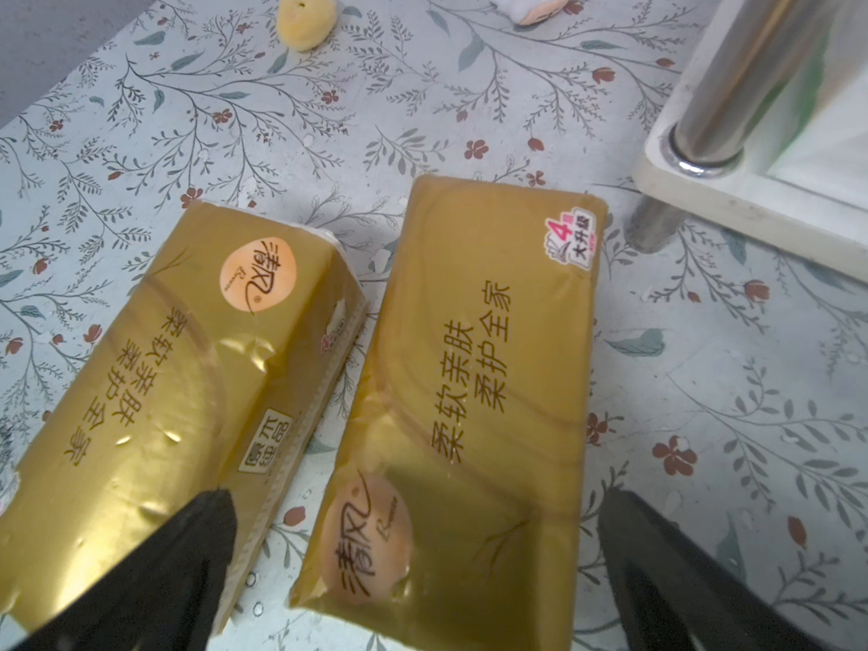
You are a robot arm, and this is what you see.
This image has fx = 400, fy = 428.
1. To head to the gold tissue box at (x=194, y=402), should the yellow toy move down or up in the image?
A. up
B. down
B.
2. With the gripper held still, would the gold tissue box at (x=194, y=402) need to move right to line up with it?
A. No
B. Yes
B.
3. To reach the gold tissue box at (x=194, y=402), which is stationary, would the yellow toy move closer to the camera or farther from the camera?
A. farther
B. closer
B.
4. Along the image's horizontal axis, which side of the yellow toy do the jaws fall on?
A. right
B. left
A.
